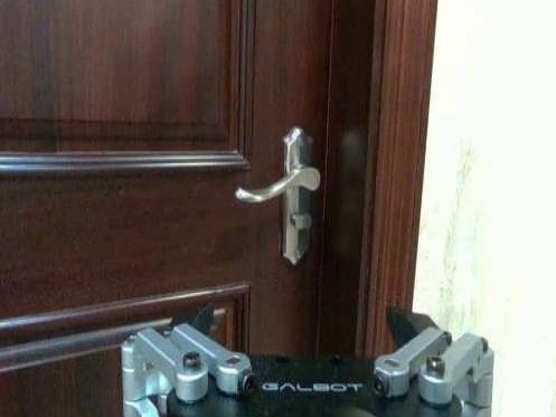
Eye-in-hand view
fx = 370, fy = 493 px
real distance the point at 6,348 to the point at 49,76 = 24.6 centimetres
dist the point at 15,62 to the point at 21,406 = 30.9 centimetres
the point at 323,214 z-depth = 56.9 centimetres
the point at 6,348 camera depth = 43.8 centimetres
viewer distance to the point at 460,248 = 57.2 centimetres
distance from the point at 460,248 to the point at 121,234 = 49.9 centimetres
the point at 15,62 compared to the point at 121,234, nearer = the point at 15,62
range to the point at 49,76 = 41.3 centimetres
